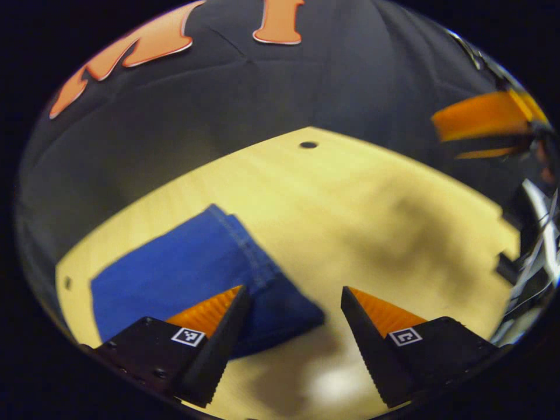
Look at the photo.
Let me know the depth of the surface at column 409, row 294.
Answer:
15 cm.
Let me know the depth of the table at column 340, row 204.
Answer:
28 cm.
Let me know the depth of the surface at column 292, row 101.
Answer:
48 cm.
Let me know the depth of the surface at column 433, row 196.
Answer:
27 cm.
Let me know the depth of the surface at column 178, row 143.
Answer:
38 cm.
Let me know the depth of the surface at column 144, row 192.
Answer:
40 cm.
